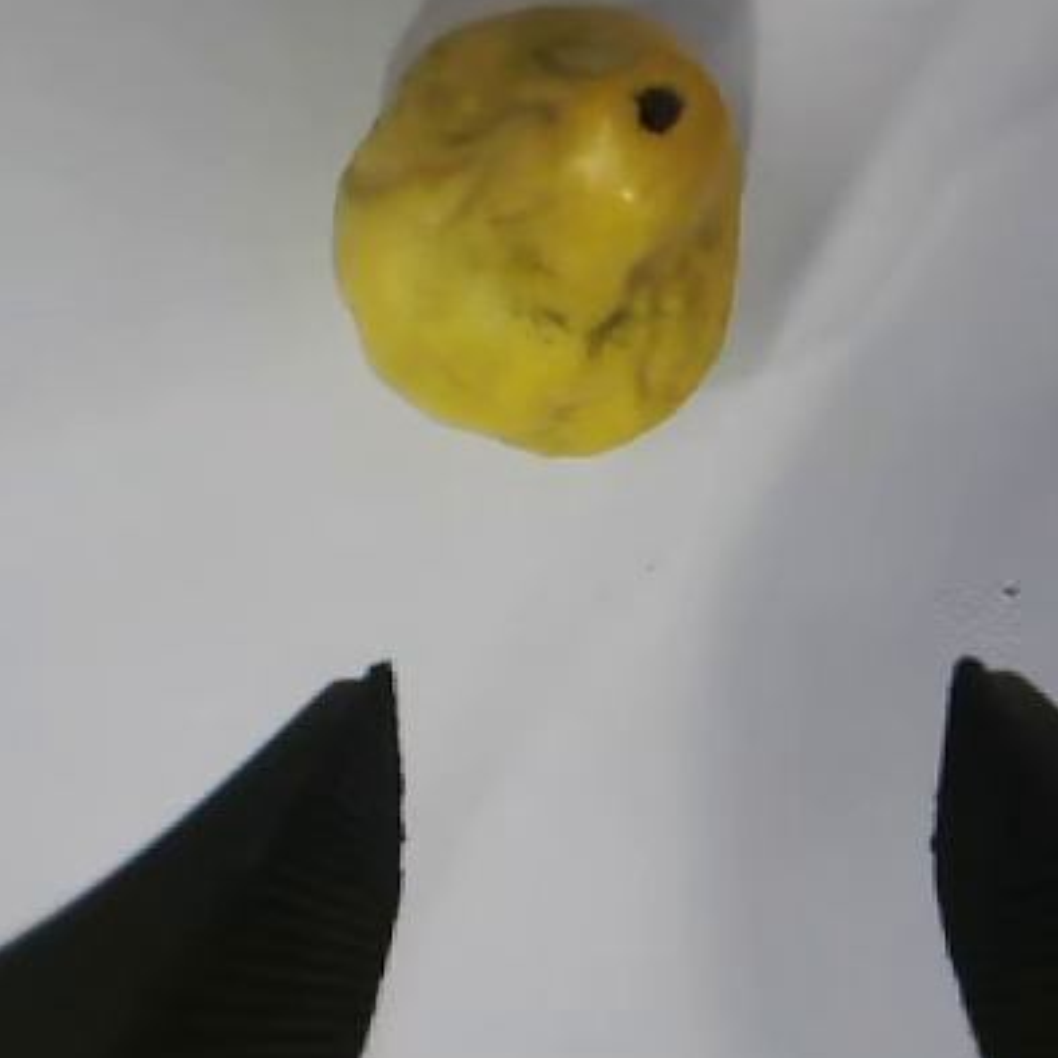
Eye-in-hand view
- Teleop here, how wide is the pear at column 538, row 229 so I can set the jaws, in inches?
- about 2.5 in
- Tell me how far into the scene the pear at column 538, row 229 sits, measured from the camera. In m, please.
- about 0.181 m
